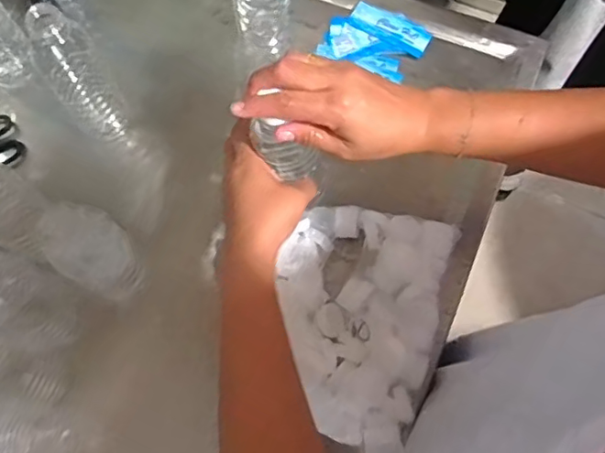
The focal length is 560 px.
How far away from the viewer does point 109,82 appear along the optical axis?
24.08 inches

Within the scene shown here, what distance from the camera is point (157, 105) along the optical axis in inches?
25.00

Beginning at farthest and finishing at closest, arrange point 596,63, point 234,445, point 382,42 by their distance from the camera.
1. point 596,63
2. point 382,42
3. point 234,445

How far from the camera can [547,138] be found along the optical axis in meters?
0.426

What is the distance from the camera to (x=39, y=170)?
606 millimetres

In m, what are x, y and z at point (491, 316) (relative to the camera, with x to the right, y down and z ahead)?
(0.481, 0.229, 1.448)

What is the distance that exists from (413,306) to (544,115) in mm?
197

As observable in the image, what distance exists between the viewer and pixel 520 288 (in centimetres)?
140.7

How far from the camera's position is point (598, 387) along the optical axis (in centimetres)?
27.5

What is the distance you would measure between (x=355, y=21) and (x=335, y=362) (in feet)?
1.271

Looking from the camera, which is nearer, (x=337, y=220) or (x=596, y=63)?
(x=337, y=220)

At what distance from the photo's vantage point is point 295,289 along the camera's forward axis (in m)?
0.519

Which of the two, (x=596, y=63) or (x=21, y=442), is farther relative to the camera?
(x=596, y=63)

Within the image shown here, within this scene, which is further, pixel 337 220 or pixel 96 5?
pixel 96 5

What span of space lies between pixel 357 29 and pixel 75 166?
1.177 ft

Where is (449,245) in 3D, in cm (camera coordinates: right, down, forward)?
(14.1, 1.8, 54.4)

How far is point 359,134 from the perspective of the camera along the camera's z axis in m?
0.416

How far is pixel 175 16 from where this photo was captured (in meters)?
0.663

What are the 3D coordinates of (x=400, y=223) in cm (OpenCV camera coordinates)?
(9.5, -0.3, 54.8)

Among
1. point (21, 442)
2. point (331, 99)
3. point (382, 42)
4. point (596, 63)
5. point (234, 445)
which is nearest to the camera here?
point (234, 445)

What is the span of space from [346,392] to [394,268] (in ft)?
0.406

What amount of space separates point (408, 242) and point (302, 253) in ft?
0.336

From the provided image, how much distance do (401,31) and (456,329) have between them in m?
1.016
